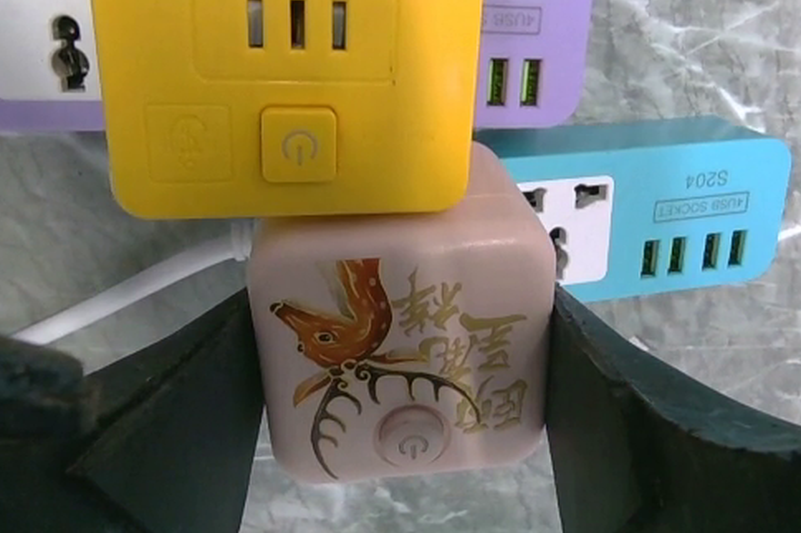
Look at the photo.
(1) If a robot asked for the leftmost of the yellow socket cube at pixel column 283, row 10 and the blue strip picked the yellow socket cube at pixel column 283, row 10, did it make a mistake?
Solution: no
(2) If y increases upward from the bottom of the image, is the y of the pink cube at pixel column 401, row 336 minus the y of the blue strip negative or positive?
Solution: negative
(3) Were the blue strip and the yellow socket cube at pixel column 283, row 10 swapped, would the camera then see the blue strip to the right or left of the yellow socket cube at pixel column 283, row 10?
Solution: left
(4) If fog creeps into the image from the bottom edge, which of the blue strip or the pink cube at pixel column 401, row 336 is swallowed first?
Solution: the pink cube
